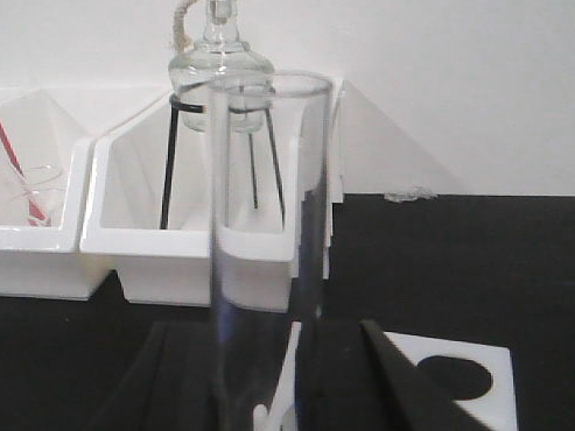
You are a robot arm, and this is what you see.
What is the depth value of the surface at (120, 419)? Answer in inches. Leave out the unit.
3.1
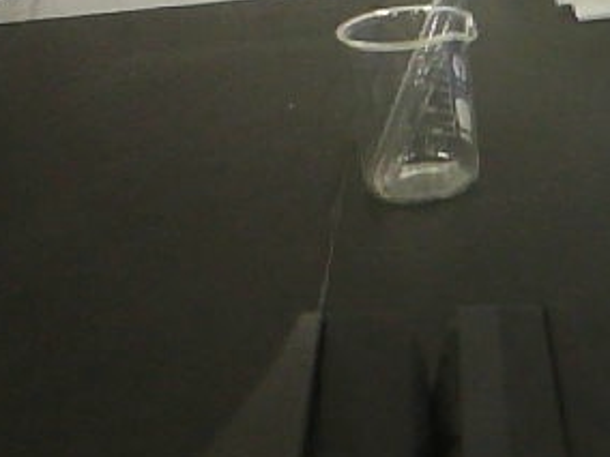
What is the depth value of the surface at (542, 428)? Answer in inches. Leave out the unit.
3.7
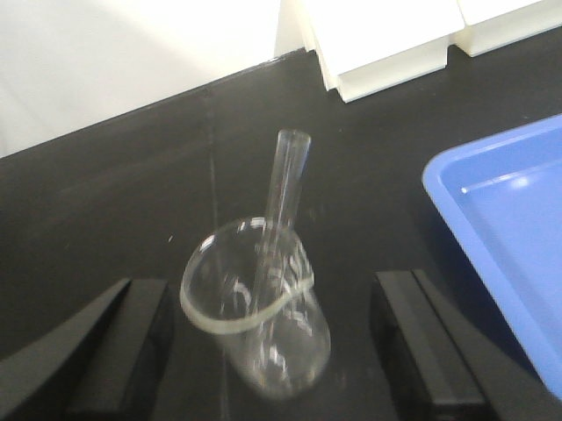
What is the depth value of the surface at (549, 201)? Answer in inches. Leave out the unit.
13.4
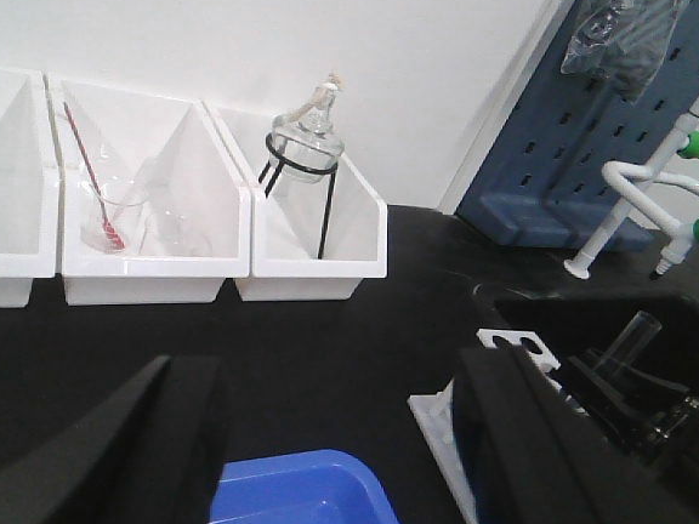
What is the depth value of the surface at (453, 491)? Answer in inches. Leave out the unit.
20.1
